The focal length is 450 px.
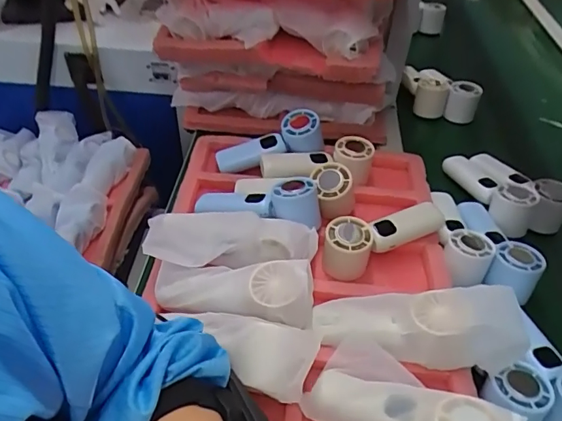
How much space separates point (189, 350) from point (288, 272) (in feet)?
0.433

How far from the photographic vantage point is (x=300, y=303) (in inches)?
16.70

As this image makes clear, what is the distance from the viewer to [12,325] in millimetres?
223

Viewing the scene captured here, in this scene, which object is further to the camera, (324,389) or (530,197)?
(530,197)

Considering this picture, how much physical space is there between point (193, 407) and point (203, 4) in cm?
50.7

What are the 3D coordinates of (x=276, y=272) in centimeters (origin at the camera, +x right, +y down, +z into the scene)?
(-0.5, 6.1, 44.6)

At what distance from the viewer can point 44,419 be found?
0.255 m

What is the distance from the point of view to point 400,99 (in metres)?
0.906

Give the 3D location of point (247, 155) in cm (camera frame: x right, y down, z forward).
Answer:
(-4.6, -7.7, 63.2)

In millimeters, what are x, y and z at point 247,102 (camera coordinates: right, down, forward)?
(-53, -175, 734)

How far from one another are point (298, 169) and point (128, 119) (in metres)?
0.515

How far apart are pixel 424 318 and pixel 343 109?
0.413 metres

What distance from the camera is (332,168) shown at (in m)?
0.570

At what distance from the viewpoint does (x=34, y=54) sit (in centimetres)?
86.6

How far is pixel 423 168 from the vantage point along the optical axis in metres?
0.680

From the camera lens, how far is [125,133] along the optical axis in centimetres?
97.6

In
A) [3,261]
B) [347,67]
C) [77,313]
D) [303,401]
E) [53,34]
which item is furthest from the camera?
[53,34]

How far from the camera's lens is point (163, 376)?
1.045 feet

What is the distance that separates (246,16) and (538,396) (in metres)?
0.561

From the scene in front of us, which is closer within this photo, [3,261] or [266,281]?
[3,261]

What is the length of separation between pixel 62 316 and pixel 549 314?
789mm

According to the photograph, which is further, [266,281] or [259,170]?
[259,170]

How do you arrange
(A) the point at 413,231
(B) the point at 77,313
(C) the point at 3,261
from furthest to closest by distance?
(A) the point at 413,231 > (B) the point at 77,313 > (C) the point at 3,261
